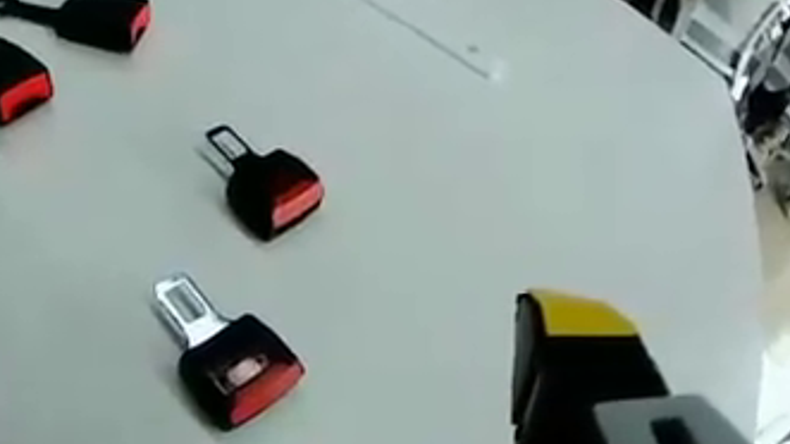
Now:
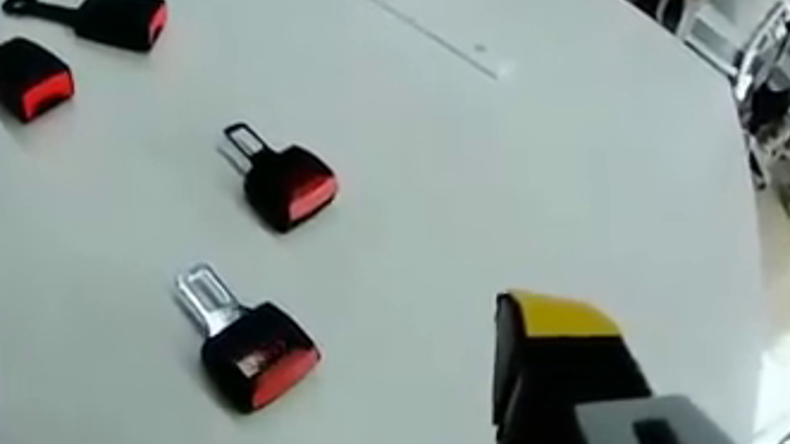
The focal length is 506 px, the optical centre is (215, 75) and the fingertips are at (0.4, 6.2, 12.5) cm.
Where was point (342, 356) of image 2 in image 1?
[328, 370]
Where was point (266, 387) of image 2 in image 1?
[246, 403]
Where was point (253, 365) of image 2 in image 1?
[233, 379]
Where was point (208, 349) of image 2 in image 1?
[187, 362]
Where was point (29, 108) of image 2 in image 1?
[6, 111]
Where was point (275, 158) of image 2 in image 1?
[259, 162]
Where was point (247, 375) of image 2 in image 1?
[225, 391]
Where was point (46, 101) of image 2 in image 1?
[24, 103]
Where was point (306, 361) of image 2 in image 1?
[289, 376]
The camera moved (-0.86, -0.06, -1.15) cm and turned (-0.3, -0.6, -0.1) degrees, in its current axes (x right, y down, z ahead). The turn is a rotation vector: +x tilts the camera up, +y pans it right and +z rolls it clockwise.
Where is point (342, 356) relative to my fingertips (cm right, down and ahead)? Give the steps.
Same point in image 1: (328, 370)
Lens distortion: too large to triangulate
Depth ≈ 25.2 cm
Right of the camera ≈ 7.3 cm
Down from the camera ≈ 16.2 cm
Offset = (right, down, depth) − fingertips = (7.3, 16.2, 25.2) − (0.4, 6.2, 12.5) = (6.9, 10.0, 12.7) cm
Between the fingers? no
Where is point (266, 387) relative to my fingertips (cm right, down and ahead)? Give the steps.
Same point in image 1: (246, 403)
Lens distortion: too large to triangulate
Depth ≈ 21.7 cm
Right of the camera ≈ 2.5 cm
Down from the camera ≈ 15.6 cm
Offset = (right, down, depth) − fingertips = (2.5, 15.6, 21.7) − (0.4, 6.2, 12.5) = (2.1, 9.4, 9.2) cm
Between the fingers? no
